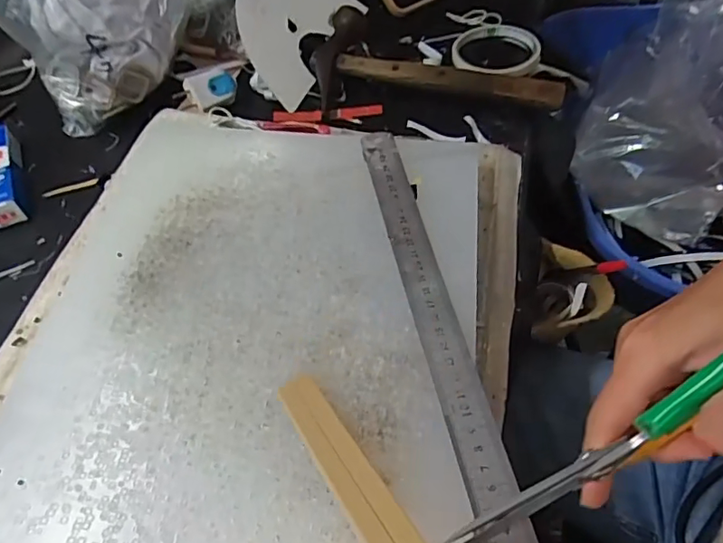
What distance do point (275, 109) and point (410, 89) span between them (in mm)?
128

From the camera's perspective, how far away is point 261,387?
29.1cm

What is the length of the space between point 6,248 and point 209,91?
0.220 metres

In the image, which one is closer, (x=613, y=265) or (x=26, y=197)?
(x=613, y=265)

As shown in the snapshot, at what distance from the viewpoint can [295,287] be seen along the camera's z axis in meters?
0.333

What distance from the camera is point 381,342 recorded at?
1.005 feet

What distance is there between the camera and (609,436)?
0.240 m

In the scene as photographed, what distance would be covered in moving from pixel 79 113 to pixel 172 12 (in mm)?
127

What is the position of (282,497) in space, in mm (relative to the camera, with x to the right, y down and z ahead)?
(-39, 111, 255)

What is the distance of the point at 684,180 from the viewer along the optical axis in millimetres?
612

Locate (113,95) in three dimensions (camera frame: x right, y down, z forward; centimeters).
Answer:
(-22.5, -15.9, 49.3)

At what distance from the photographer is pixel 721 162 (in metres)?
0.621

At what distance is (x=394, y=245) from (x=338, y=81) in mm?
242

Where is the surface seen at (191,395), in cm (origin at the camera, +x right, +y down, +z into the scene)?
(-9.4, 6.9, 28.9)

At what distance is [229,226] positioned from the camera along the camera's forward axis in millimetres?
366

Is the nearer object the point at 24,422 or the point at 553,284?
the point at 24,422

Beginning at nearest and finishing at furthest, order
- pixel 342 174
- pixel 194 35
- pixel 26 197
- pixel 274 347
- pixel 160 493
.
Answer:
pixel 160 493 < pixel 274 347 < pixel 342 174 < pixel 26 197 < pixel 194 35

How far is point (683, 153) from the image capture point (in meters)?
0.614

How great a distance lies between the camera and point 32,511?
0.253 meters

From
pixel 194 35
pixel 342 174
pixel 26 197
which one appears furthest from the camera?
pixel 194 35

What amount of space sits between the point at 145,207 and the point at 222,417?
178mm

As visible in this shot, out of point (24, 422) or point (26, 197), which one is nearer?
point (24, 422)

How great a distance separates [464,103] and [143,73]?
0.964 ft
